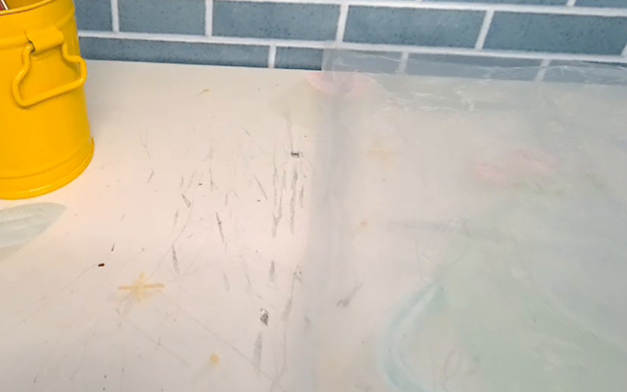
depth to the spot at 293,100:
42.3 cm
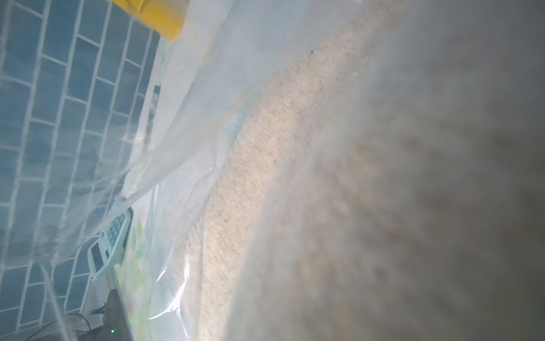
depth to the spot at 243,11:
26.1 cm
